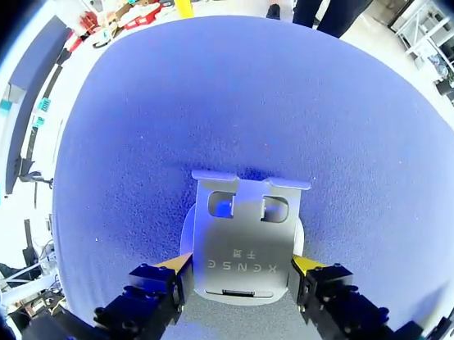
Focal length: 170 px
Relative to the camera, the stand sits at a depth of 9.1 centimetres.
The real width of the stand is roughly 5.6 centimetres.
